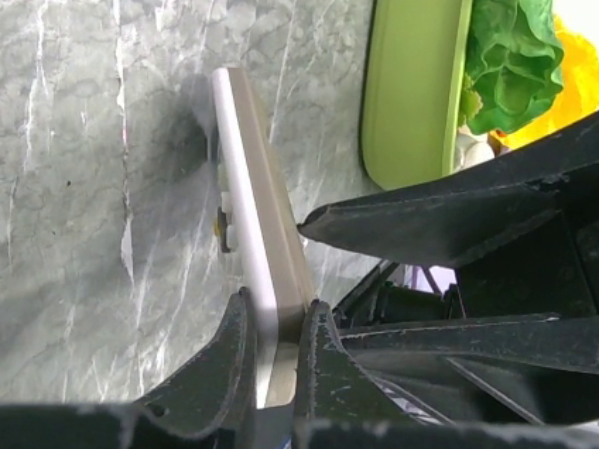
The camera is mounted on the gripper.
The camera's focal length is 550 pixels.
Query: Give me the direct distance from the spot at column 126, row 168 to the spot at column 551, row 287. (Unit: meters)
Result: approximately 0.156 m
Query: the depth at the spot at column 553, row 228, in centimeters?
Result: approximately 18.8 cm
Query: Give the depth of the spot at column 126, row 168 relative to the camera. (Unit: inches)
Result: approximately 8.1 in
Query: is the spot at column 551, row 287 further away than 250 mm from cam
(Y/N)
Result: N
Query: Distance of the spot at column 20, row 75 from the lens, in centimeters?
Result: approximately 15.9 cm
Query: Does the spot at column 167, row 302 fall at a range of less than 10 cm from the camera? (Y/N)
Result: N
